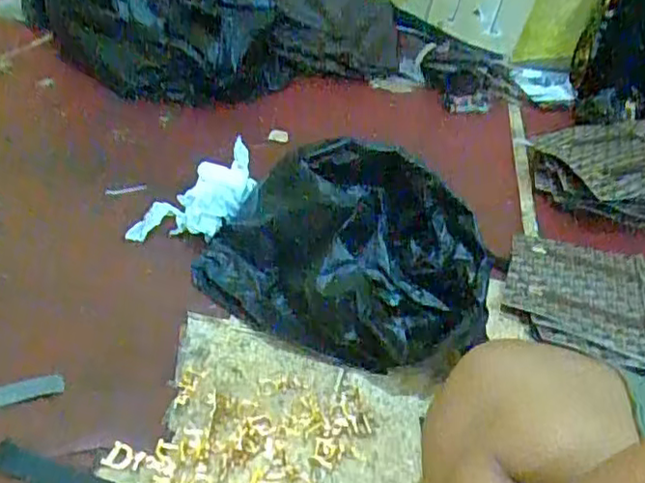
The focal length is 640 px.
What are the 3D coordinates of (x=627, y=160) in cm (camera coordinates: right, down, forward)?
(50.5, -13.4, 106.8)

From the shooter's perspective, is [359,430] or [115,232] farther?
[115,232]

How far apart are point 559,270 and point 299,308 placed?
15.30 inches

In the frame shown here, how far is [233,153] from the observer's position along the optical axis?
0.91 m

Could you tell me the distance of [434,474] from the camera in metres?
0.45

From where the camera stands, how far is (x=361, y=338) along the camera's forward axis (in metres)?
0.66

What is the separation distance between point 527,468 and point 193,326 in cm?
40.0

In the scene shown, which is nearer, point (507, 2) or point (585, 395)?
point (585, 395)

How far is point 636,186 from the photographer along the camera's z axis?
3.370 ft

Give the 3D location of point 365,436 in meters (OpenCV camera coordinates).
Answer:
(0.039, 0.176, 0.584)

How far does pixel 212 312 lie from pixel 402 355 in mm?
217

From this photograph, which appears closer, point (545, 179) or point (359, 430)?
point (359, 430)

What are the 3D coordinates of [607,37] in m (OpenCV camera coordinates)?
(0.592, -0.424, 1.338)

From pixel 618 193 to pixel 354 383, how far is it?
62.1 centimetres

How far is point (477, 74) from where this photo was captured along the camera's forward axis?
148.2cm

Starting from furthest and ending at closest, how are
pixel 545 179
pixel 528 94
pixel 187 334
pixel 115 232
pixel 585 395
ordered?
pixel 528 94 → pixel 545 179 → pixel 115 232 → pixel 187 334 → pixel 585 395

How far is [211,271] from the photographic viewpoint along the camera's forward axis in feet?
2.51

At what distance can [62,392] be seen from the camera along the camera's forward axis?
58.2 centimetres

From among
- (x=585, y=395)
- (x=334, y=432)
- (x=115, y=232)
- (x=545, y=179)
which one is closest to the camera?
(x=585, y=395)

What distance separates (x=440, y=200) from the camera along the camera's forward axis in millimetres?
734

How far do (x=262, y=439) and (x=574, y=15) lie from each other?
159.0 cm

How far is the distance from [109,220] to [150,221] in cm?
4.9

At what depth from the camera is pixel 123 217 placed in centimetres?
81.1
